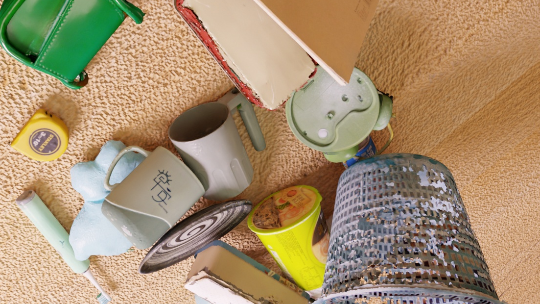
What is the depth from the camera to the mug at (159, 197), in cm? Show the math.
Edges: (111, 223), (177, 157)
Physical span across the view ≈ 11.5 cm
Span in pixels = sqrt((177 - 111)^2 + (223 - 157)^2) = 93 px
Focal length ≈ 450 px
Distance from the camera = focal length * physical span / span in pixels = 450 * 11.5 / 93 = 55.6 cm
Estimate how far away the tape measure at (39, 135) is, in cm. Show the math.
Edges: (59, 118), (29, 158)
Physical span across the view ≈ 6.0 cm
Span in pixels = sqrt((59 - 29)^2 + (158 - 118)^2) = 50 px
Distance from the camera = focal length * physical span / span in pixels = 450 * 6.0 / 50 = 54.0 cm
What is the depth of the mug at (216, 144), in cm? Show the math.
Edges: (192, 106), (244, 190)
Physical span across the view ≈ 12.9 cm
Span in pixels = sqrt((244 - 192)^2 + (190 - 106)^2) = 99 px
Distance from the camera = focal length * physical span / span in pixels = 450 * 12.9 / 99 = 58.6 cm
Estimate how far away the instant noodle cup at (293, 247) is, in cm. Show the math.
Edges: (310, 186), (310, 294)
Physical span across the view ≈ 15.8 cm
Span in pixels = 294 - 186 = 108 px
Distance from the camera = focal length * physical span / span in pixels = 450 * 15.8 / 108 = 65.8 cm
